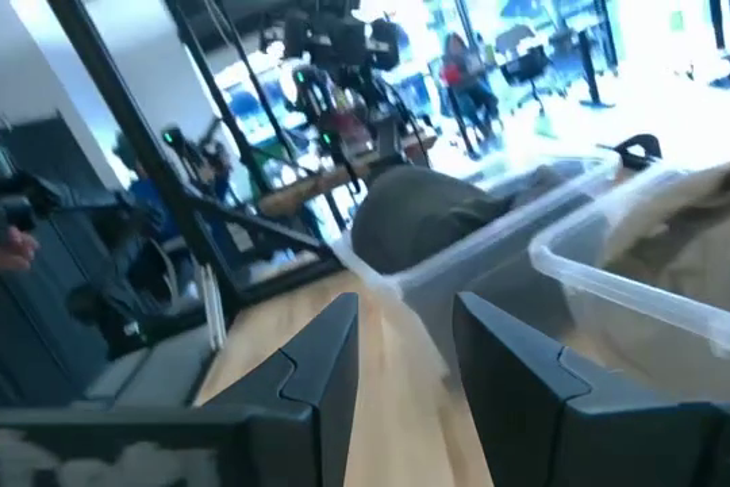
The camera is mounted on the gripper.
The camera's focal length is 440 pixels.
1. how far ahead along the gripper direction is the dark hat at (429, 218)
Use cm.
33.0 cm
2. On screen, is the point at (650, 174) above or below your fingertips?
Above
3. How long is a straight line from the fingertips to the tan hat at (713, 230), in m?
0.261 m
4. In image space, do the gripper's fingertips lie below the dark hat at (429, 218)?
Yes
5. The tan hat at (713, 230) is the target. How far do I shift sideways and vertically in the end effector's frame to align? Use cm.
Right 20.2 cm, then down 3.2 cm
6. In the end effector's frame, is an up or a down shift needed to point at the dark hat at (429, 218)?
Down
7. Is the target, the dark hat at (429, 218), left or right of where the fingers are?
Right
